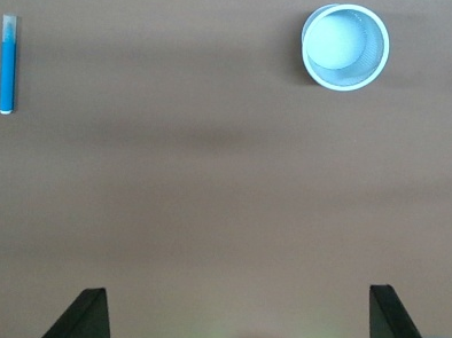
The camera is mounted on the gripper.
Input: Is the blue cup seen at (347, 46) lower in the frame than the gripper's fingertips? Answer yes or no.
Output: No.
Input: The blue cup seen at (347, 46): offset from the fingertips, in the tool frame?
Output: Right by 4.4 inches / up by 4.7 inches / forward by 15.7 inches.
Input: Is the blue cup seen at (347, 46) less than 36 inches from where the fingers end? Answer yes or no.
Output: Yes.
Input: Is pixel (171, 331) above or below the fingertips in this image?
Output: Below.
